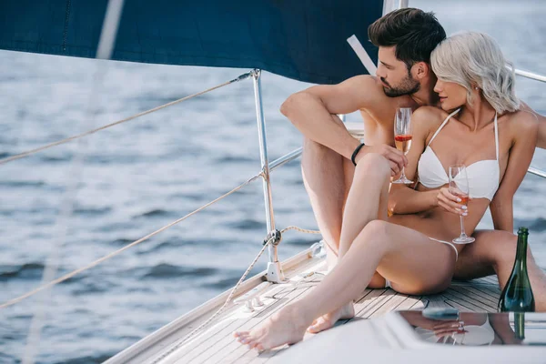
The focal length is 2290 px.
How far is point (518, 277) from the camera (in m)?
6.581
